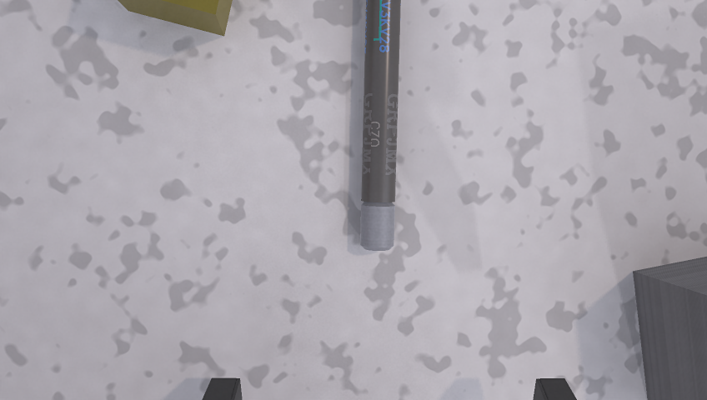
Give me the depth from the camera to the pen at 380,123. 14.4 cm.
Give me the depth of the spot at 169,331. 15.0 cm.
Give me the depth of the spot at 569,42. 15.8 cm.
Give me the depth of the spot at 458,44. 15.4 cm.
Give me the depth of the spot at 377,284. 15.6 cm.
